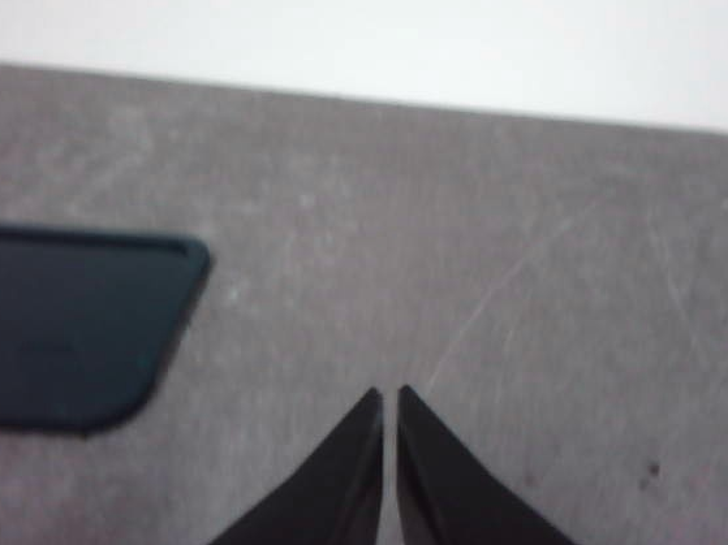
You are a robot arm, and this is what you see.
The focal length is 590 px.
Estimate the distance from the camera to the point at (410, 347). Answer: The point at (410, 347) appears at a camera distance of 32.9 centimeters.
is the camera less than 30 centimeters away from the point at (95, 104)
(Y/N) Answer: N
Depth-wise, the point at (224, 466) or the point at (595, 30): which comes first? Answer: Of the point at (224, 466) and the point at (595, 30), the one in front from the camera's view is the point at (224, 466).
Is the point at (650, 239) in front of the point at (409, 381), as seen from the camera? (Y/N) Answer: N
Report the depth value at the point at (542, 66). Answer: The z-distance from the camera to the point at (542, 66) is 66.9 centimeters.
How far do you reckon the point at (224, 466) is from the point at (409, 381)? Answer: The segment joining the point at (224, 466) and the point at (409, 381) has a length of 10.1 centimeters.
